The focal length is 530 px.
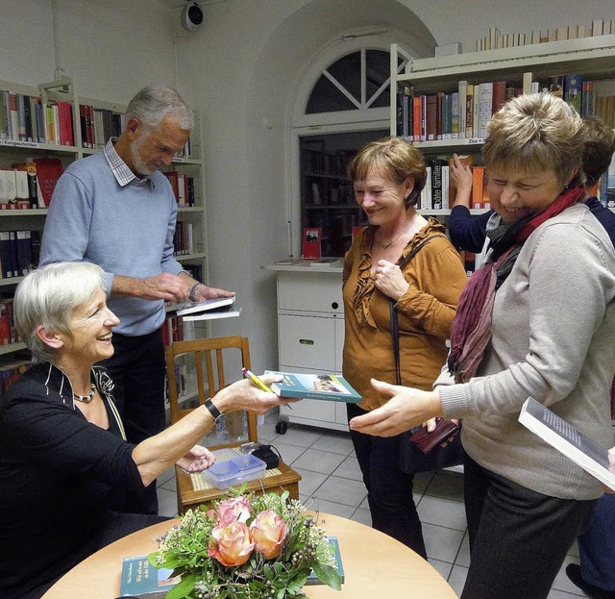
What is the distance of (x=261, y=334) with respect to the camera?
395 centimetres

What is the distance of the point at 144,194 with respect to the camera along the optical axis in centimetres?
217

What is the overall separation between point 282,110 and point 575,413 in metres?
3.44

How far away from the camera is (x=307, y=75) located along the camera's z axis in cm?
394

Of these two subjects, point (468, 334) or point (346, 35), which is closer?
point (468, 334)

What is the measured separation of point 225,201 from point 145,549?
286 cm

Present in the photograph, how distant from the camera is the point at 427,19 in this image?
3018 mm

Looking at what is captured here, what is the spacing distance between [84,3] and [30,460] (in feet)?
9.29

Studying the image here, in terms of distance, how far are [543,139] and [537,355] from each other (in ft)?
1.35

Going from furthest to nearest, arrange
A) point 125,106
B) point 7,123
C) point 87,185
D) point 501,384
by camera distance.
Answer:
point 125,106
point 7,123
point 87,185
point 501,384

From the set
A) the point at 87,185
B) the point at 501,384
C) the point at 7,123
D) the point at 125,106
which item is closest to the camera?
the point at 501,384

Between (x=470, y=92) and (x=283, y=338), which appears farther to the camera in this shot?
(x=283, y=338)

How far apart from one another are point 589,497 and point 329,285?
94.1 inches

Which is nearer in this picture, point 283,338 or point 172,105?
point 172,105

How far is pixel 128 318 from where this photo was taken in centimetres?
209

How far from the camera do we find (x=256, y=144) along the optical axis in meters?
3.75

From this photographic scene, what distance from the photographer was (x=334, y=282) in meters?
3.35

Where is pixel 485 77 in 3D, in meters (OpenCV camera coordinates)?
(0.90, -1.12, 2.69)

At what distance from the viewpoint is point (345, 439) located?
11.5ft

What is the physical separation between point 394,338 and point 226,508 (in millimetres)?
894

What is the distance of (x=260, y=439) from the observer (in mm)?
3471

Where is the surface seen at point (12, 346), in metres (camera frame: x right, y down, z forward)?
(-1.42, 0.23, 2.58)

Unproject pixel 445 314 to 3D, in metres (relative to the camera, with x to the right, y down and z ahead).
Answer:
(0.41, 0.05, 1.59)
